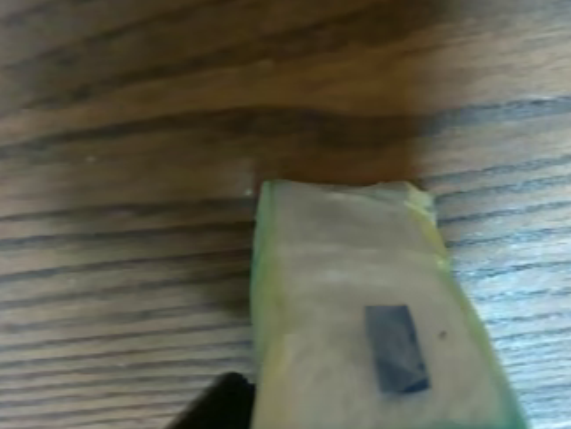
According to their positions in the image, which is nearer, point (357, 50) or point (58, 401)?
point (357, 50)

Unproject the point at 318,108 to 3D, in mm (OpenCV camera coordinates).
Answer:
(5, -16, 86)

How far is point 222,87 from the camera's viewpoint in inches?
3.41

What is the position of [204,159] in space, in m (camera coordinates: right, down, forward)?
(-0.013, -0.009, 0.093)

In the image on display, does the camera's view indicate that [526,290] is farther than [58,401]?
No

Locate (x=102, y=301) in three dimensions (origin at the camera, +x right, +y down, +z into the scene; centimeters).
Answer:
(-3.4, 1.6, 11.1)

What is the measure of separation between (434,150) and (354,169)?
0.043 feet

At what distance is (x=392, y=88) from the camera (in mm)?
83

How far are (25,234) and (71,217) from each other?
0.010 meters

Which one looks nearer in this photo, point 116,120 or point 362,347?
point 362,347

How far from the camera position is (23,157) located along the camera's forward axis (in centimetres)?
9.7

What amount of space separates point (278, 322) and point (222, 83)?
3.7 centimetres

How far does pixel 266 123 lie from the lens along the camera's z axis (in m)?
0.089

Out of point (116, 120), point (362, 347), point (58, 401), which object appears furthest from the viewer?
point (58, 401)

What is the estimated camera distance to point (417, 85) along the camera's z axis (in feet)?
0.269

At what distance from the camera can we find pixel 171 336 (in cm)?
11.4

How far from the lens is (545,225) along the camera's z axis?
0.091m

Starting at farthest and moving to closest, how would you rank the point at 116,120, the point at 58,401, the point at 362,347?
the point at 58,401, the point at 116,120, the point at 362,347

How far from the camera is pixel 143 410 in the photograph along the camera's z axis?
126 millimetres

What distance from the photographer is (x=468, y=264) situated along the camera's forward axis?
3.81 inches

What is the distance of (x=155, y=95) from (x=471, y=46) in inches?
1.87

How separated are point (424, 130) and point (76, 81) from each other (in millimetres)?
53
